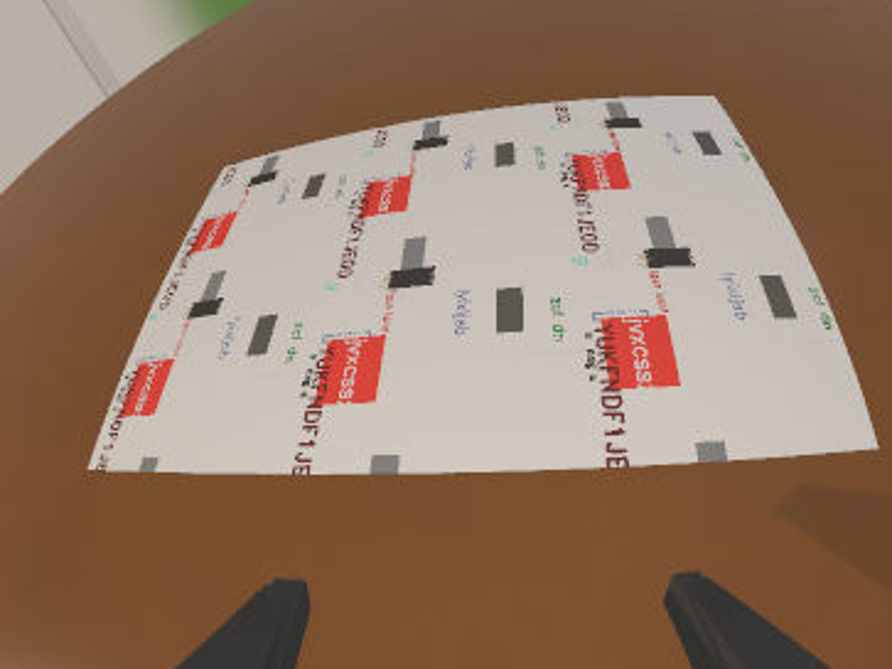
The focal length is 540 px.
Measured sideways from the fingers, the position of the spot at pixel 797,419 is 10.2 centimetres right.
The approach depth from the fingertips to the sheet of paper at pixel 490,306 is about 12.2 centimetres.
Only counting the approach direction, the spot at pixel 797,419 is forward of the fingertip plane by 6.1 centimetres.
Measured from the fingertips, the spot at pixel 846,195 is 23.6 centimetres away.
